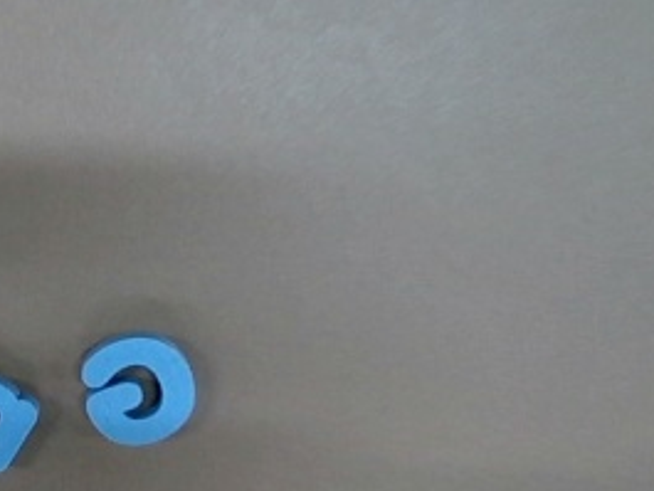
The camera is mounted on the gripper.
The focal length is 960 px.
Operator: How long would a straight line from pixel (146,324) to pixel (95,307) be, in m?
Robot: 0.015 meters
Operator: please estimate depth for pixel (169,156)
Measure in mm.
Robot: 261 millimeters
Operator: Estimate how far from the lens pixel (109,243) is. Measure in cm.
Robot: 26.1 centimeters
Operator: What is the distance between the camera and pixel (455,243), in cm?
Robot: 27.8 centimeters
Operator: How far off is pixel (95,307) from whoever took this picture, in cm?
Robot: 26.3 centimeters
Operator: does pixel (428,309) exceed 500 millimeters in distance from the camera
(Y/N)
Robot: N
